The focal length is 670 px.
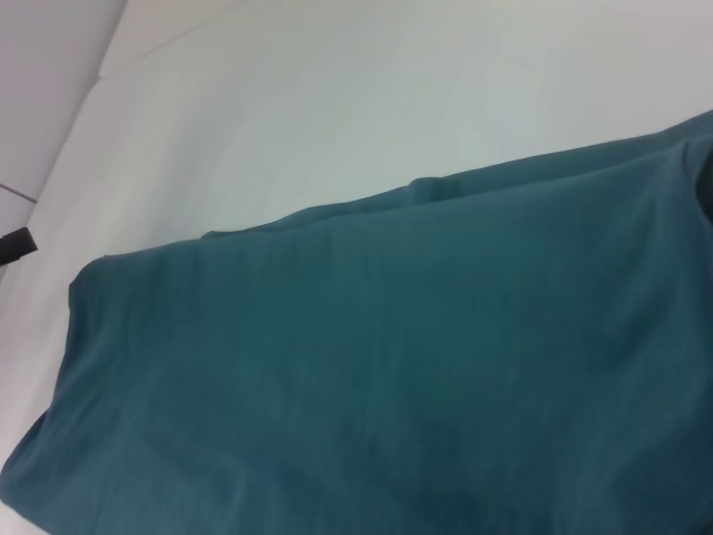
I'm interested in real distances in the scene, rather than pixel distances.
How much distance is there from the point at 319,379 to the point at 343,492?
2.35 inches

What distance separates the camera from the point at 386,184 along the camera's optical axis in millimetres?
380

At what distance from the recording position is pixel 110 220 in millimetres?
664

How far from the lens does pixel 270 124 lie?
0.509 metres

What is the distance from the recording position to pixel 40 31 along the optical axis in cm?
87.5

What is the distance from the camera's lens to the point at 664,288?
0.225 metres

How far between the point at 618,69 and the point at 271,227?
0.760 ft

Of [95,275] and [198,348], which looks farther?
[95,275]

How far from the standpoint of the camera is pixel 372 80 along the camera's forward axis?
1.417 feet

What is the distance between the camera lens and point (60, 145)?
0.900 metres

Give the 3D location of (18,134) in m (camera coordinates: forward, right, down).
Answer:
(0.866, -0.438, -0.173)

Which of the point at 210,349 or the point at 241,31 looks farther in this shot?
the point at 241,31

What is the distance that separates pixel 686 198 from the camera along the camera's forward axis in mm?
227

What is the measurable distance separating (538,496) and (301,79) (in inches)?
14.13

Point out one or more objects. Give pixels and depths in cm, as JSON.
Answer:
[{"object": "blue shirt", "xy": [390, 367], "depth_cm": 30.6}]

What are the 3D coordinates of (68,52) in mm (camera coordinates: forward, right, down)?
(901, -389, -287)

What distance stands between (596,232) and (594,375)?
0.176 ft

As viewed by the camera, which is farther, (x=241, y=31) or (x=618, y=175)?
(x=241, y=31)
